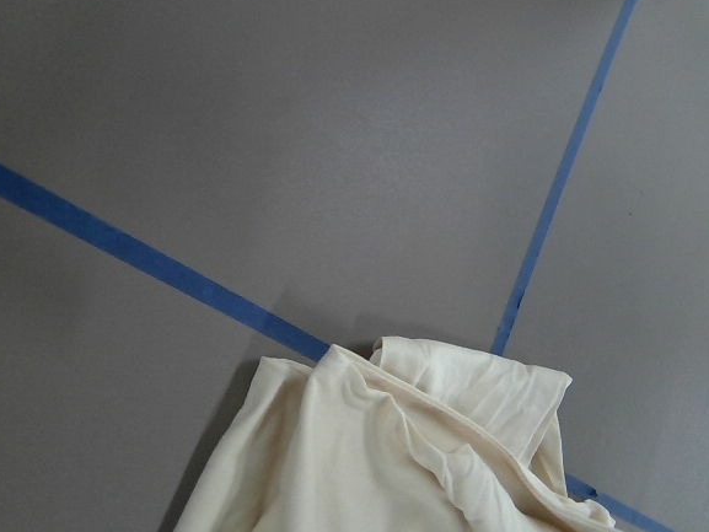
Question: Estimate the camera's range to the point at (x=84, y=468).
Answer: Approximately 21.2 cm.

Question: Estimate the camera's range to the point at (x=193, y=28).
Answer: Approximately 23.4 cm.

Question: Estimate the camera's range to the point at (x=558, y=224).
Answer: Approximately 35.4 cm.

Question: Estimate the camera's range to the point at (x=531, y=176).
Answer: Approximately 34.1 cm.

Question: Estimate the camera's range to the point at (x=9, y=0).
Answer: Approximately 20.0 cm.

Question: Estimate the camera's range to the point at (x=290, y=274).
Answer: Approximately 25.7 cm.

